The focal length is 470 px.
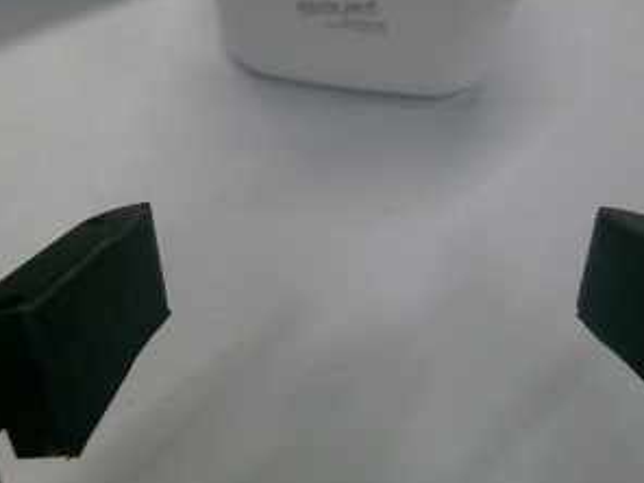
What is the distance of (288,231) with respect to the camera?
0.485 feet

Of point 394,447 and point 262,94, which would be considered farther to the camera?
point 262,94

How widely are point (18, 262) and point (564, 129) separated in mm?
188

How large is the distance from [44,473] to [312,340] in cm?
7.0

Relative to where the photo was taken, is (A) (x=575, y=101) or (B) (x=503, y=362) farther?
(A) (x=575, y=101)

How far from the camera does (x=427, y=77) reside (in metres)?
0.168

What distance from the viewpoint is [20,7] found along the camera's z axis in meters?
0.204

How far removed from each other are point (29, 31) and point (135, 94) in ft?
0.203

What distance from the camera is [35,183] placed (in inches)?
6.17

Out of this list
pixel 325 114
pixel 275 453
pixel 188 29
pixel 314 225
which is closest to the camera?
pixel 275 453

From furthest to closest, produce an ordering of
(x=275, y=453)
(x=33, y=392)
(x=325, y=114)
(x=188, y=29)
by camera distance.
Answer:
1. (x=188, y=29)
2. (x=325, y=114)
3. (x=275, y=453)
4. (x=33, y=392)

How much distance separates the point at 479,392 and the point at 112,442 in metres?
0.093

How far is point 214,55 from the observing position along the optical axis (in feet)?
0.622

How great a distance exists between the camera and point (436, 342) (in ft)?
0.426

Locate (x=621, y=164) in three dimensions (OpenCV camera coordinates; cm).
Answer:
(10.6, -2.7, 16.3)

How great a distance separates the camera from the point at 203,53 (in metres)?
0.190

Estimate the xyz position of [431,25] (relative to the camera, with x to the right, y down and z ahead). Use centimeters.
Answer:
(3.5, -6.9, 14.8)

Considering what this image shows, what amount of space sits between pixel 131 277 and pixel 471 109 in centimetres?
13.9

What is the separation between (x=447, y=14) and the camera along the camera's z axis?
14.4 cm

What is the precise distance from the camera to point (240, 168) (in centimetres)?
16.0

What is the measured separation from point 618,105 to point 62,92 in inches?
8.36

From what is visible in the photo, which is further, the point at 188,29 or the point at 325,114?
the point at 188,29

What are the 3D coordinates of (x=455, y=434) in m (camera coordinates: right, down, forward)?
(0.034, 0.048, 0.118)
